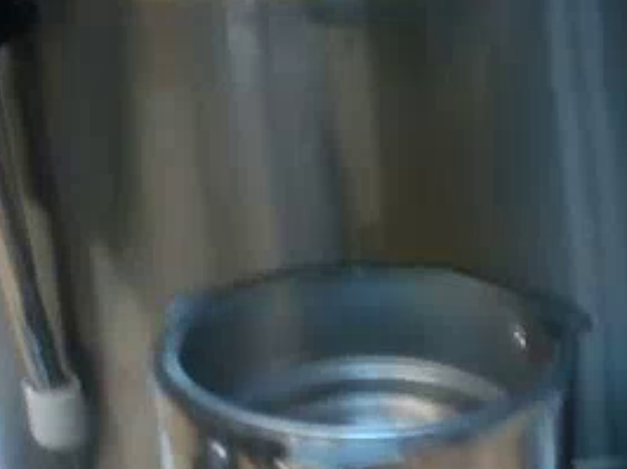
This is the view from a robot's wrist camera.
Depth of the surface at column 218, row 185 from the viewer? Use a full sentence. The surface at column 218, row 185 has a depth from the camera of 307 mm.
I'd like the distance from the camera to the surface at column 104, row 137. Use a full sentence. The depth of the surface at column 104, row 137 is 303 mm.
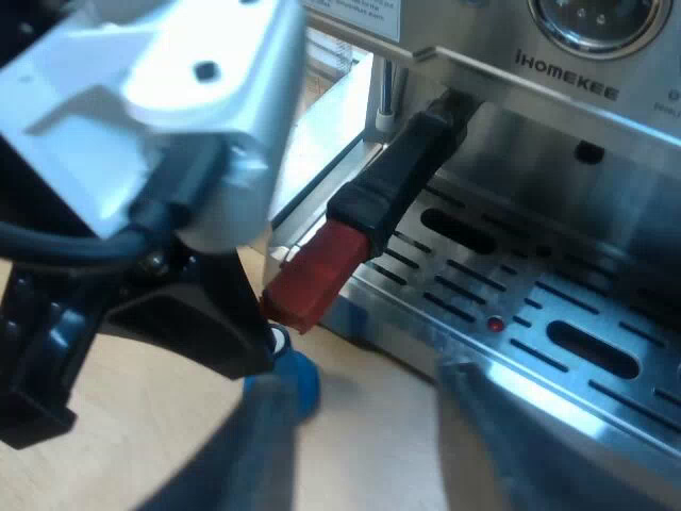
Depth of the surface at column 138, row 441 from the viewer? Use a full sentence. The surface at column 138, row 441 has a depth from the camera of 416 mm.
I'd like the distance from the camera to the surface at column 317, row 198. Use a full sentence. The depth of the surface at column 317, row 198 is 465 mm.
